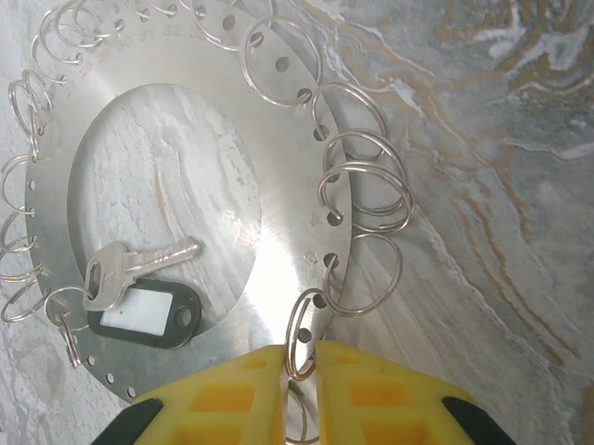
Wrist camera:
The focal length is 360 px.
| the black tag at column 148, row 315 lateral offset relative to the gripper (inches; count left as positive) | 2.1 |
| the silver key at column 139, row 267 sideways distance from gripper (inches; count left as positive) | 2.3 |
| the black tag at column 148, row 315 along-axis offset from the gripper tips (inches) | 1.1 |
